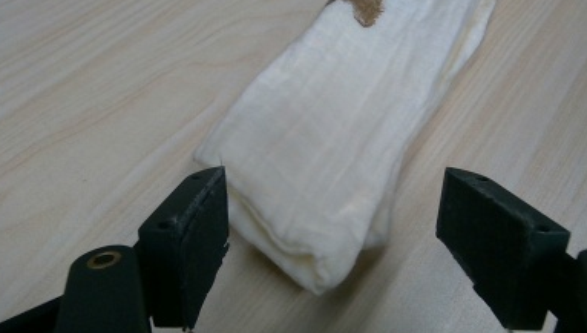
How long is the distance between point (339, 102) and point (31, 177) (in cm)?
13.0

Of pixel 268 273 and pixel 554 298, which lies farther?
pixel 268 273

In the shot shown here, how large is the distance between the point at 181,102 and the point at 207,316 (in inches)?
3.57

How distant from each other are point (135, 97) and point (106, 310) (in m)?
0.120

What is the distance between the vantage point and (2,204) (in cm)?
13.0

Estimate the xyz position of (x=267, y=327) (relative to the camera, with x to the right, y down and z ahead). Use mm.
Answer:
(-9, 55, 113)

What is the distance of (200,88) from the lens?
0.154 metres

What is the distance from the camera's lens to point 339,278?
107 millimetres

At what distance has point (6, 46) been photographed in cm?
16.3

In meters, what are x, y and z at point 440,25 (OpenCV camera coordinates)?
(0.078, -0.075, 0.173)

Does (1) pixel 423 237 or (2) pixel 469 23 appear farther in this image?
(2) pixel 469 23

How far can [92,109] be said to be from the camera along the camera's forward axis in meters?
0.149

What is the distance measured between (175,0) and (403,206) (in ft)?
0.512

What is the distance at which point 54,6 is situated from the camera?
17.5 centimetres

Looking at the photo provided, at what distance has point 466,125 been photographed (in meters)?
0.147

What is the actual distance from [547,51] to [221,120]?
16.9cm

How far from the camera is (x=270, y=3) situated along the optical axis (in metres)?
0.179

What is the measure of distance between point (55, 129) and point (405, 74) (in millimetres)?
158

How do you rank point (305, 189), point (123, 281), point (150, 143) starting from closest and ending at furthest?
point (123, 281) < point (305, 189) < point (150, 143)

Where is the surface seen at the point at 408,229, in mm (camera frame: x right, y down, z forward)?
(45, 24, 127)

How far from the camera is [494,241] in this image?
73 millimetres

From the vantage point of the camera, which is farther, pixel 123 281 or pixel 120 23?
pixel 120 23

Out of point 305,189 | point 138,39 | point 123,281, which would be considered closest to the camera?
point 123,281
